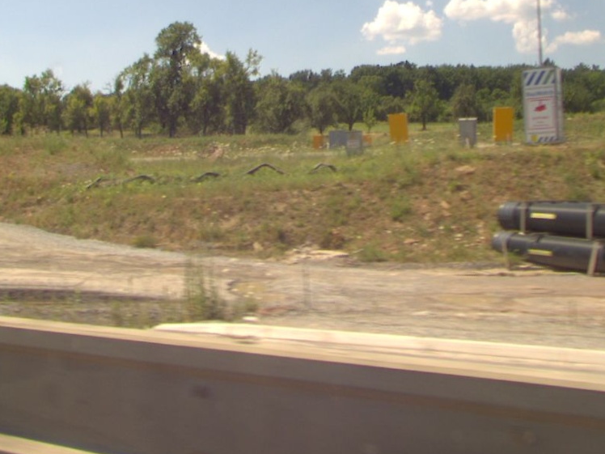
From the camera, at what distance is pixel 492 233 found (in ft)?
73.0

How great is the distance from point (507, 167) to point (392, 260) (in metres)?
6.07

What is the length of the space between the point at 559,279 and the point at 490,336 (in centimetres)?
941

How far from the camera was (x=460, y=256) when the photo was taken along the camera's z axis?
21046mm

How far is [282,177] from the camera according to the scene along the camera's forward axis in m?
29.5

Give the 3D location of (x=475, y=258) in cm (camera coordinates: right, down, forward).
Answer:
(438, 77, 2079)

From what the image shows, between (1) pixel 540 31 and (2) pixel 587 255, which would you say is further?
(1) pixel 540 31

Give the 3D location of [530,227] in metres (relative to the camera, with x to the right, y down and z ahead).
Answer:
(5.68, 0.00, 20.58)

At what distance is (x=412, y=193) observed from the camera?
24.6 meters

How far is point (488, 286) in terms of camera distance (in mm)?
16806

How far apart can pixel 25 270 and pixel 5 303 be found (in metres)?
3.35

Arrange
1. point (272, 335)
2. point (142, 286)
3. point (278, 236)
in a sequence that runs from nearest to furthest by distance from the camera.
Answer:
1. point (272, 335)
2. point (142, 286)
3. point (278, 236)

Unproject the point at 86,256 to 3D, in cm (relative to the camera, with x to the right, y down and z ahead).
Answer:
(-560, 76, 2020)

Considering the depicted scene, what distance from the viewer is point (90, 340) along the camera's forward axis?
28.0ft

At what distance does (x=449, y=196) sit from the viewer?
79.3ft

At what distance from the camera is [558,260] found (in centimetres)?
1940

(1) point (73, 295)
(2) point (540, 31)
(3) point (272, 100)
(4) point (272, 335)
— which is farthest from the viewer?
(3) point (272, 100)

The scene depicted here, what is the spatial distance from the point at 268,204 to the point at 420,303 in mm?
10748

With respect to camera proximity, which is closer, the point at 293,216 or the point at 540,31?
the point at 293,216

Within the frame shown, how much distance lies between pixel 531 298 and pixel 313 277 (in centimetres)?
475

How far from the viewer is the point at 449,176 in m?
25.1

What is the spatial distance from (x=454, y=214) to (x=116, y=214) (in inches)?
424
